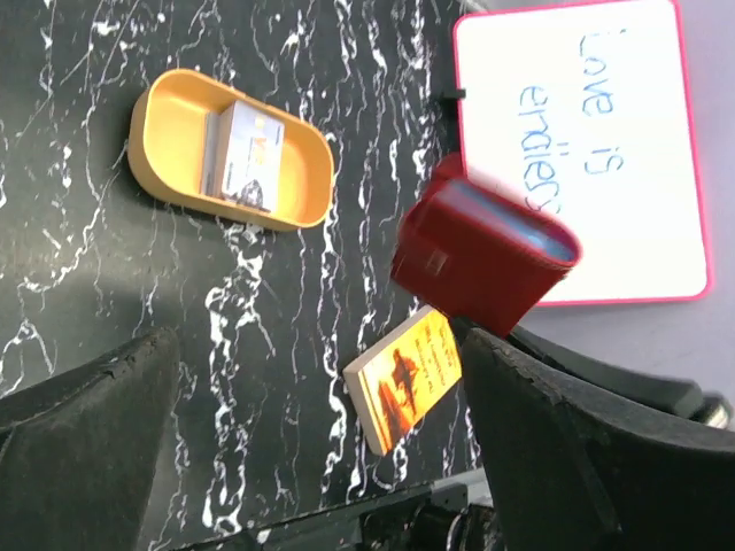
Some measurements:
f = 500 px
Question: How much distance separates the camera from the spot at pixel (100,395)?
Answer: Seen from the camera, the spot at pixel (100,395) lies at a depth of 3.7 in.

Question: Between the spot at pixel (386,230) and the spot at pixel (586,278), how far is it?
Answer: The estimated distance from the spot at pixel (386,230) to the spot at pixel (586,278) is 10.9 in.

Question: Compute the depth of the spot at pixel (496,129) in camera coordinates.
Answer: Relative to the camera, the spot at pixel (496,129) sits at a depth of 27.7 in.

